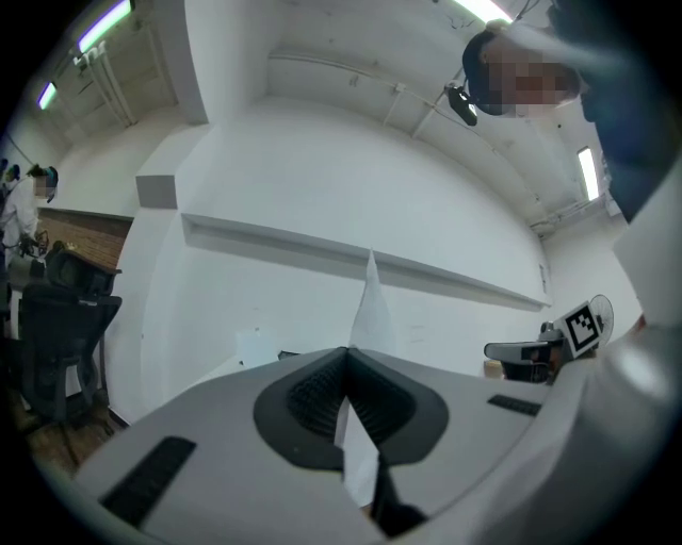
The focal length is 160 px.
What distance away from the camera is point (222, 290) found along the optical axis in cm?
80.6

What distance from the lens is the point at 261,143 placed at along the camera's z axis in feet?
3.010

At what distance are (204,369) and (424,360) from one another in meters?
1.439

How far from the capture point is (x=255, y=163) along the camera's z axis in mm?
867

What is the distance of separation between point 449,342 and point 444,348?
0.068 m

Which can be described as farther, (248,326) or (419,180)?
(419,180)

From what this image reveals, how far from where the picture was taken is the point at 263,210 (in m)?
0.812

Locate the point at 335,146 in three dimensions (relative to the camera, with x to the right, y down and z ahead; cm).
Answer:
(-5.3, -98.0, 106.8)

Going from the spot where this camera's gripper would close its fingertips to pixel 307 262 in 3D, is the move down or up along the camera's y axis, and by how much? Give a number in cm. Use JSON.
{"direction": "up", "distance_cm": 11.1}

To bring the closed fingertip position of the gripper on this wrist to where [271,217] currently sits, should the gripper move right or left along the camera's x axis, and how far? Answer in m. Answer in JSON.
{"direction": "left", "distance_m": 0.393}

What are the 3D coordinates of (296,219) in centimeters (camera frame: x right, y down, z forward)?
(-24.8, -28.7, 84.5)

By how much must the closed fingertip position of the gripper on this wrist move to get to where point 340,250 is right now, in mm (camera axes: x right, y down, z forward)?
(-17, -185, 876)

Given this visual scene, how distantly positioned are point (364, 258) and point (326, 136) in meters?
1.045

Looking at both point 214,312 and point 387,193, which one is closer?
point 214,312

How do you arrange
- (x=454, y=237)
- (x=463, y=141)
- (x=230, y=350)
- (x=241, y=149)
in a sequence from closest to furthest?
(x=230, y=350)
(x=241, y=149)
(x=454, y=237)
(x=463, y=141)

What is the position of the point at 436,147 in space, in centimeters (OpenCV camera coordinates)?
(114.6, -151.7, 150.1)

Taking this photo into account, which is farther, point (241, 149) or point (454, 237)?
point (454, 237)

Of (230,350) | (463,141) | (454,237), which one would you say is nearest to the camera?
(230,350)

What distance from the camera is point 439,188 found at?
4.168 feet

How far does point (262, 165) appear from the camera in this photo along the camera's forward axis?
2.875 ft

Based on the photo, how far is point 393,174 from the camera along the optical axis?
44.99 inches

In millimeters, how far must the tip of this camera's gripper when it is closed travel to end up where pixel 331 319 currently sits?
851

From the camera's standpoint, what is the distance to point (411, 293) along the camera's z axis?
1102 mm

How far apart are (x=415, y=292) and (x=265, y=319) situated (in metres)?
1.006

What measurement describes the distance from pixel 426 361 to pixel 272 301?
3.739 ft

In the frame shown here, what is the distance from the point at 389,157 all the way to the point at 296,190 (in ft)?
2.951

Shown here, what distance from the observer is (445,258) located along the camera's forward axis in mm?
1066
